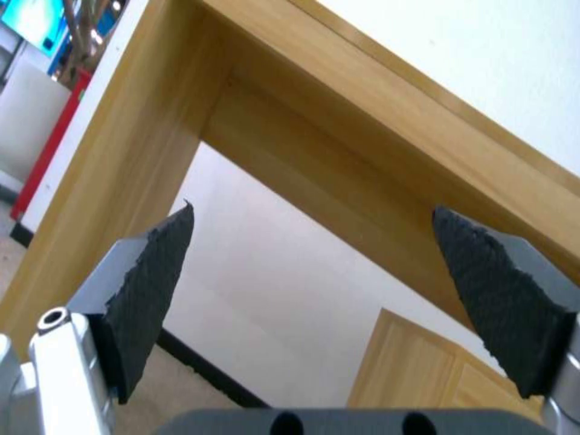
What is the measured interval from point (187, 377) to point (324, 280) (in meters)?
0.560

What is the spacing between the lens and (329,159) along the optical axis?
0.848 meters

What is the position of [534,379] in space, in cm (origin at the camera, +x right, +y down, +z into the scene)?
(6.7, 3.3, 7.9)

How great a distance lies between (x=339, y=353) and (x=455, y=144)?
2.543 ft

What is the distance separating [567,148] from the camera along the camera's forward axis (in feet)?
3.758

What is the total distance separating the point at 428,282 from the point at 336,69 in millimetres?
553

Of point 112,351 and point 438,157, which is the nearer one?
point 112,351

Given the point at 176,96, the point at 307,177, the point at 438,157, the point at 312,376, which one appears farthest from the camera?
the point at 312,376

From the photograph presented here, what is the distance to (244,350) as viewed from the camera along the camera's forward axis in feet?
3.652

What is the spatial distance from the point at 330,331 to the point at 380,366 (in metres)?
0.437

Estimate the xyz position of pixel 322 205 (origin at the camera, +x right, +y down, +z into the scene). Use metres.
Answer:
(0.095, -0.027, 0.861)

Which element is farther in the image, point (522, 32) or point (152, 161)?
point (522, 32)

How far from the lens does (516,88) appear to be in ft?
3.839

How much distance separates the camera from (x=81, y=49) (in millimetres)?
1528

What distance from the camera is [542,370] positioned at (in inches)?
3.06

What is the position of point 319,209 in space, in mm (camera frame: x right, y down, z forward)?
(88, -18, 862)

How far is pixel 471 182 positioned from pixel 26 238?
4.577ft

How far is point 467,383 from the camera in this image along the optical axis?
0.440 meters

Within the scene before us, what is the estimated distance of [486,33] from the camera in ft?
3.922

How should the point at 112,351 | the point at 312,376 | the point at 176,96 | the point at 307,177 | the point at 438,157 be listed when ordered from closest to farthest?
the point at 112,351 < the point at 438,157 < the point at 176,96 < the point at 307,177 < the point at 312,376

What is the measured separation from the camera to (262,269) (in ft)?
3.731

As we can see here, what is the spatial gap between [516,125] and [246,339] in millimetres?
1237

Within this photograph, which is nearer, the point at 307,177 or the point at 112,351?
the point at 112,351
